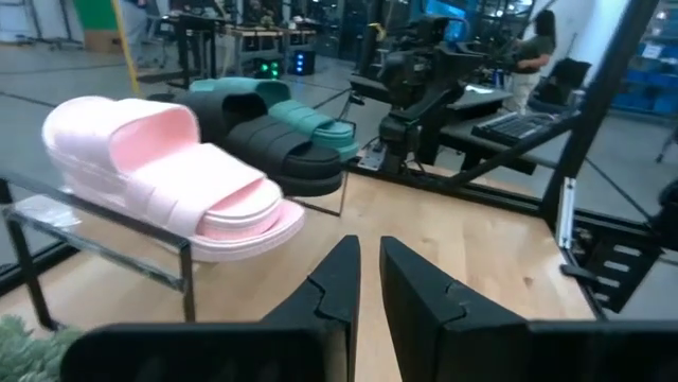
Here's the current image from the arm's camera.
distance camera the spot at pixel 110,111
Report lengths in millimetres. 292 millimetres or so.
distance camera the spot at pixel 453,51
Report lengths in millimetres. 609 millimetres or so.
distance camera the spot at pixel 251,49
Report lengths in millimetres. 4322 millimetres or so.
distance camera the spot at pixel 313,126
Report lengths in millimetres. 469 millimetres or so.
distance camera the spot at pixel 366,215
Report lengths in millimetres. 671 millimetres or so.
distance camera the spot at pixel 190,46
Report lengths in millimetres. 3942 millimetres or so.
